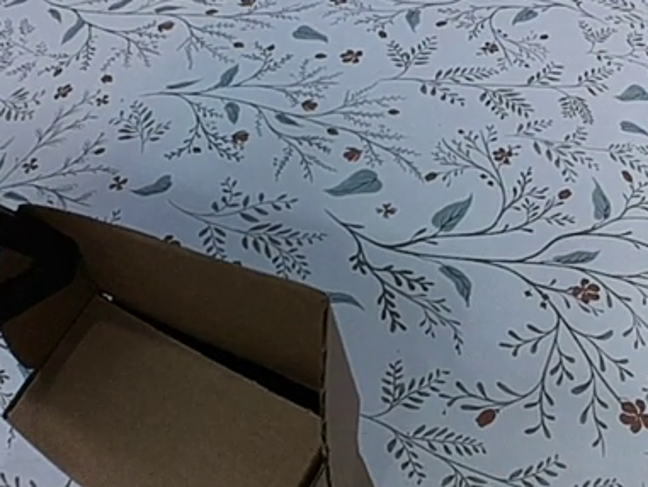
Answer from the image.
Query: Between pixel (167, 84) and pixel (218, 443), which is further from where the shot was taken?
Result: pixel (167, 84)
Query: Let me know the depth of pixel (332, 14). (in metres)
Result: ~0.456 meters
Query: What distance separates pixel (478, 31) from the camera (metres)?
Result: ~0.431 meters
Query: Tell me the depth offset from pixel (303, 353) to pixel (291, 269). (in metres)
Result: ~0.165 meters
